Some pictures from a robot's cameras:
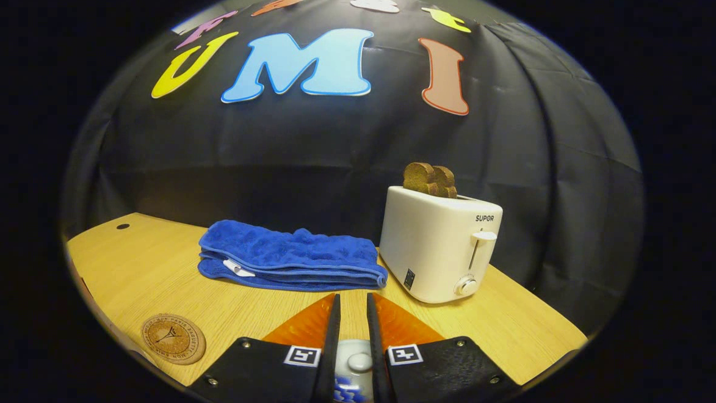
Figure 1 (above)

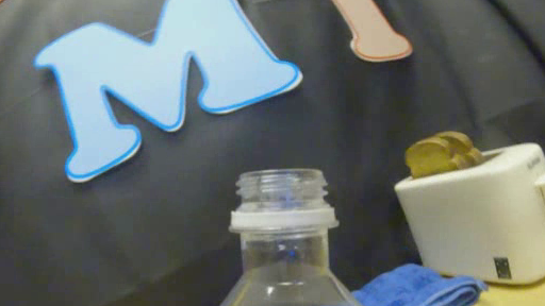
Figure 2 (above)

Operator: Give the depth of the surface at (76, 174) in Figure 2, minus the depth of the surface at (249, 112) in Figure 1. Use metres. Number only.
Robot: 0.063
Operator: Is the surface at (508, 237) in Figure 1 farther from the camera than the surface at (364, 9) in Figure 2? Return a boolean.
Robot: false
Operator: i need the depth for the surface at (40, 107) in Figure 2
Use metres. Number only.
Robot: 0.424
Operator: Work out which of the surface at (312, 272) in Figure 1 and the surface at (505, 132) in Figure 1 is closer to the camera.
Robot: surface at (312, 272) in Figure 1
